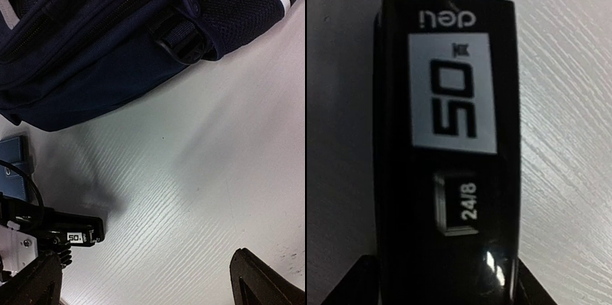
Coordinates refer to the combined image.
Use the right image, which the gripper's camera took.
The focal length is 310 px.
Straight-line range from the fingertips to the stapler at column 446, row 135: 56 mm.
